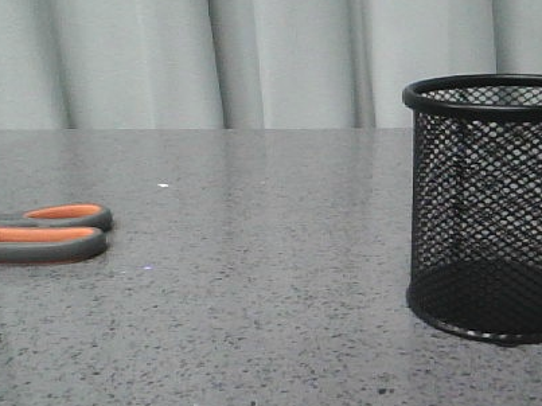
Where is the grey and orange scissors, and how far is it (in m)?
(57, 233), 0.374 m
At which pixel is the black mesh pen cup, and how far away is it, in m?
(509, 199), 0.249 m
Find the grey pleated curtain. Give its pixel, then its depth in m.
(4, 45), 0.637 m
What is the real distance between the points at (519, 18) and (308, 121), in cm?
24.2
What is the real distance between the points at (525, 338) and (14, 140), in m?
0.592
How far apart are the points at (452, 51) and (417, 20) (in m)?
0.045
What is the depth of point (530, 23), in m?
0.677
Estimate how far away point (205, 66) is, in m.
0.651
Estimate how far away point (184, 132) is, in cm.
67.2
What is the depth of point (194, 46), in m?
0.641
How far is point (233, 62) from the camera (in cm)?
69.5
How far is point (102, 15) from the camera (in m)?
0.674
